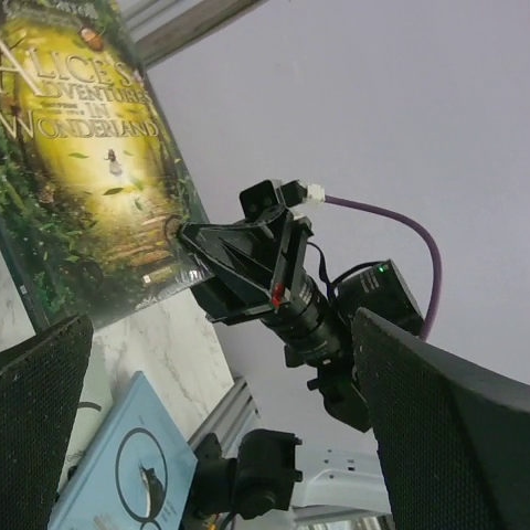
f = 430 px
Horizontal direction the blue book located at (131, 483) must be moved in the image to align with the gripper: right.
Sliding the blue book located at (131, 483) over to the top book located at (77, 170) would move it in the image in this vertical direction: up.
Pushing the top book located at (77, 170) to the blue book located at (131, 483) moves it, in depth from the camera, farther
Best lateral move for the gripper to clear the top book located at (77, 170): right.
